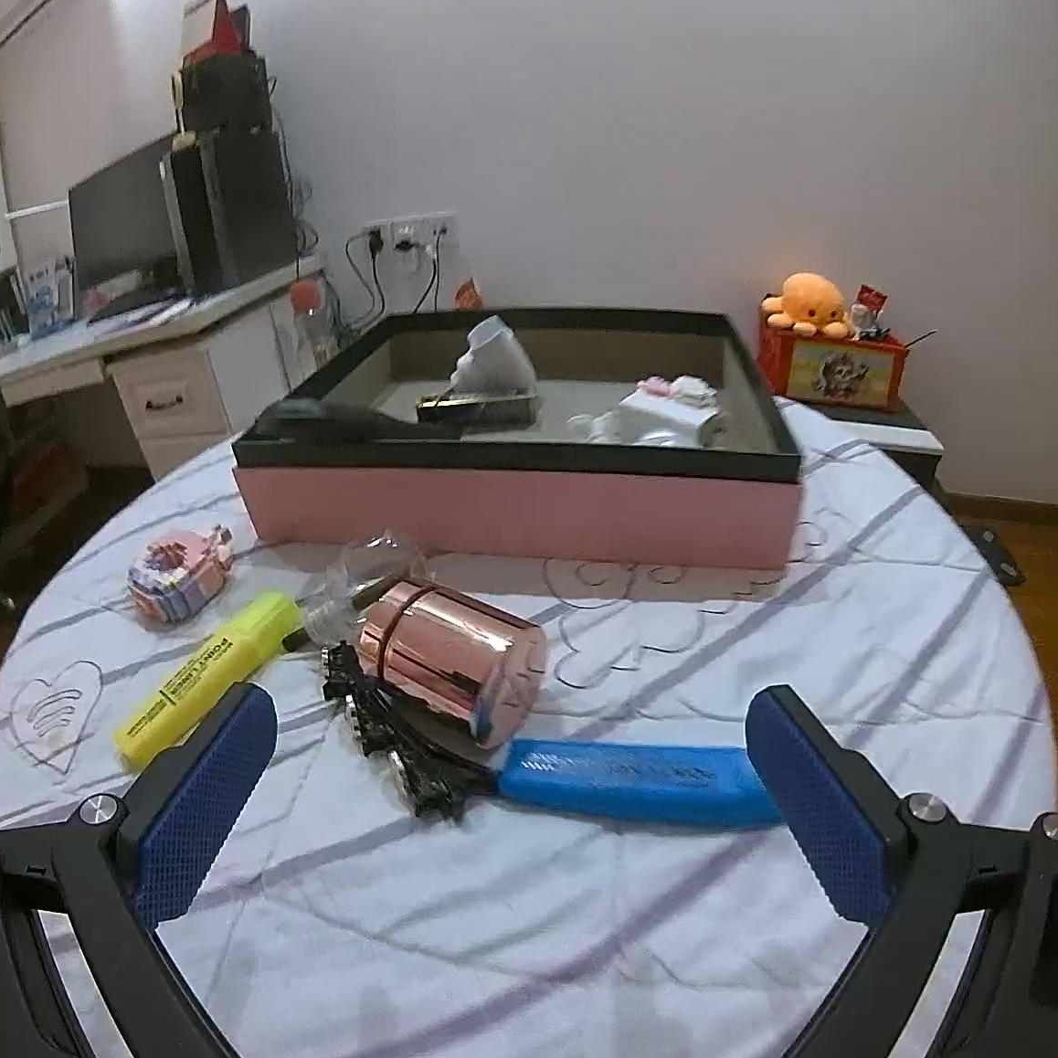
> If a push sent the orange plush sliding away from the rose-gold metal canister, which direction would it head from the camera's viewpoint, right or left?
Options: right | left
right
> If a robot sorting these two by position mixed up its rule and ordered them right-to-left instead of left-to-right, which comes first, the rose-gold metal canister or the orange plush?
Options: the rose-gold metal canister | the orange plush
the orange plush
> Is a small cleared corner of the counter enough for the orange plush if it's enough for the rose-gold metal canister?
Options: no | yes
no
